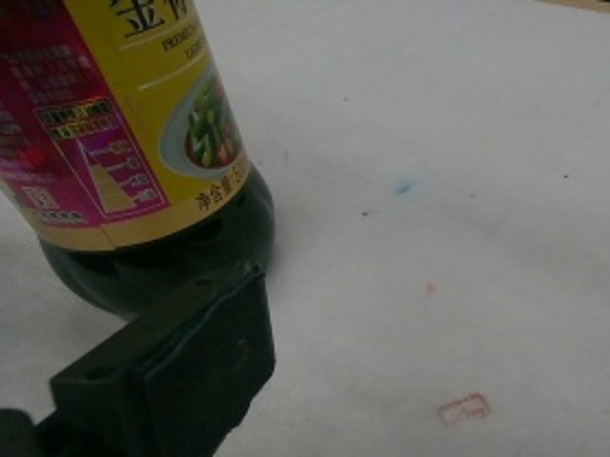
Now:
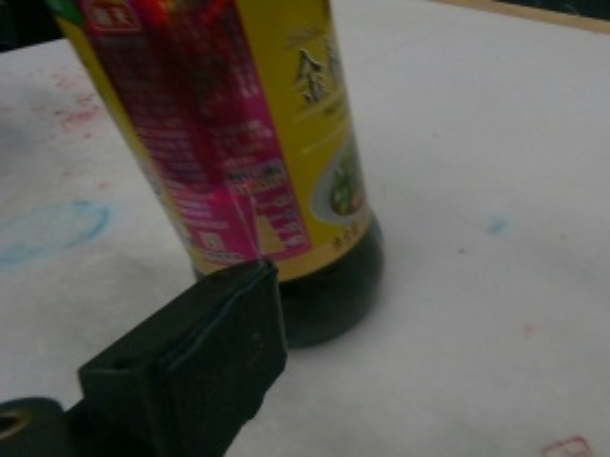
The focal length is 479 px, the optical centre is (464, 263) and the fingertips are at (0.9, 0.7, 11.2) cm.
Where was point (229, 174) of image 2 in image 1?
[41, 113]
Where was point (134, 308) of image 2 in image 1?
out of view
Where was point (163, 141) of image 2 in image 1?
out of view
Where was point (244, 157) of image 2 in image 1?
[57, 91]
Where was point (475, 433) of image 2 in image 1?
[366, 398]
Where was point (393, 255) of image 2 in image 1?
[289, 220]
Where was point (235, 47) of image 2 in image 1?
out of view
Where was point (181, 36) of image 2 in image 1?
out of view
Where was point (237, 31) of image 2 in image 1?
out of view
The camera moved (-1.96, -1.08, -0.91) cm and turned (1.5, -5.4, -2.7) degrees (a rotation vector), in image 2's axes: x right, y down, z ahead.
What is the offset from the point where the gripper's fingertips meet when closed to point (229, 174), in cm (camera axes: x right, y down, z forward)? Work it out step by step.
In image 1: (41, 113)
Lens distortion: small
Corrected for the turn = (41, 113) rotated by (-1.5, 5.4, 2.7) degrees = (125, 120)
Shift in x = 125 - 229 = -104 px
Pixels from centre = 125 - 464 = -339 px
Depth = (focal length * move right - pixels from centre * move ahead) / shift = (479 * (-1.96) - (-339) * (-0.91)) / (-104) = (-938.84 - 308.49) / (-104) = -1247.33 / (-104) = 12.0 cm
Right of the camera = (x - centre x) * depth / focal length = (229 - 464) * 12.0 / 479 = -5.9 cm
Down from the camera = (y - centre y) * depth / focal length = (174 - 263) * 12.0 / 479 = -2.2 cm
Offset = (right, down, depth) - fingertips = (-5.9, -2.2, 12.0) - (0.9, 0.7, 11.2) = (-6.8, -2.9, 0.8) cm
Is that point where the fingertips would close? no
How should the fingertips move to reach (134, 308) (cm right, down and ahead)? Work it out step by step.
In image 1: out of view, so can't triangulate
Depth by eye ~ 18.4 cm
Right of the camera = (x - centre x) * depth / focal length = (134 - 464) * 18.4 / 479 = -12.7 cm
Down from the camera = (y - centre y) * depth / focal length = (308 - 263) * 18.4 / 479 = 1.7 cm
Offset = (right, down, depth) - fingertips = (-12.7, 1.7, 18.4) - (0.9, 0.7, 11.2) = (-13.6, 1.0, 7.2) cm
Is that point where the fingertips would close? no
